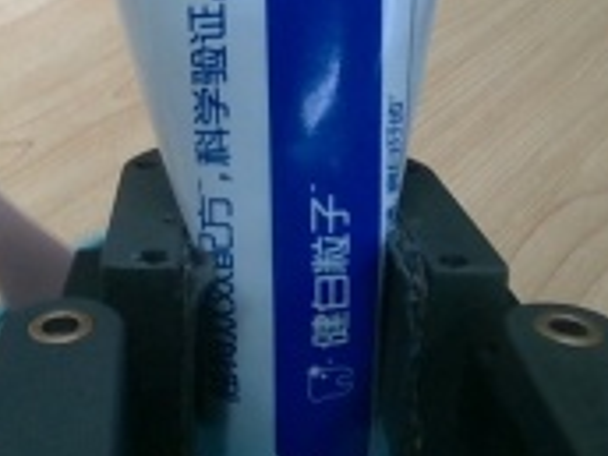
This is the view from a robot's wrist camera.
Operator: Are the camera and the toothpaste tube at pixel (302,153) separated by more than 0.06 m? (Y/N)
Robot: Y.
Operator: Are the camera and the point at (54,316) separated by more than 0.04 m? (Y/N)
Robot: Y.
Operator: Are the camera and the point at (72,97) separated by more than 0.1 m? (Y/N)
Robot: Y.
Operator: Are the camera and the point at (482,90) separated by more than 0.1 m? (Y/N)
Robot: Y.
Operator: Are the camera and the point at (510,440) separated by more than 0.17 m? (Y/N)
Robot: N.
